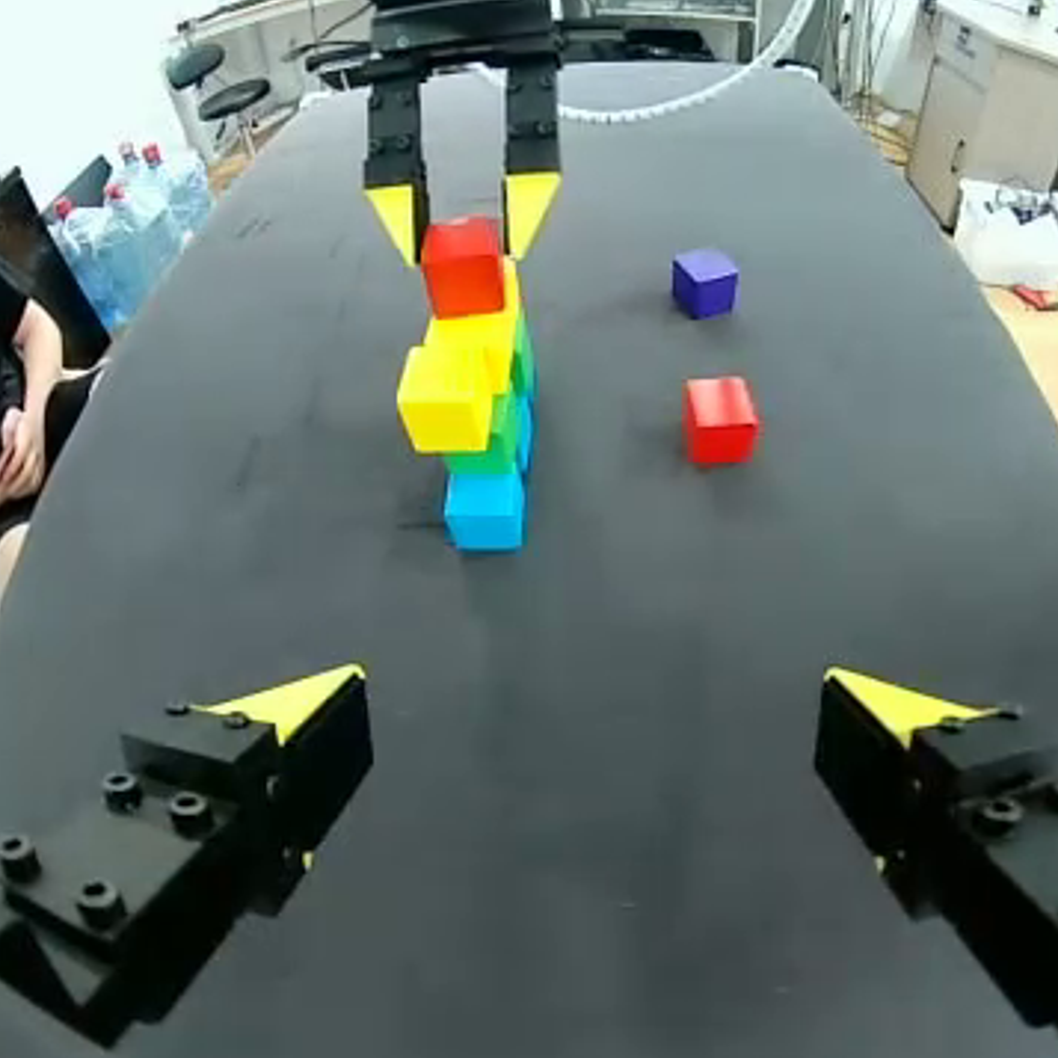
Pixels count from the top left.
In a NumPy image array indexed as img[row, col] with row 0 at the top, is the row index of the green cube at 493,460 larger than that of the purple cube at 703,274? Answer: yes
A crop window starts centred on the image; to bring it closer to the purple cube at 703,274, should it slide right or left? Answer: right
To stop the yellow cube at 440,386 from being pushed sideways into the red cube at 718,407, which side of the yellow cube at 440,386 should a stopper go on, left or right, as the camera sees it? Answer: right
After swapping the positions of the yellow cube at 440,386 and the red cube at 718,407 in an editor, which side of the yellow cube at 440,386 is the red cube at 718,407 on, left or right? Answer: left
After a quarter turn clockwise of the image, which of the purple cube at 703,274 or the green cube at 493,460 lies closer to the right edge? Answer: the purple cube
Which direction, left or right as seen in the image, should the purple cube at 703,274 be nudged to get it closer to the green cube at 493,460? Answer: left
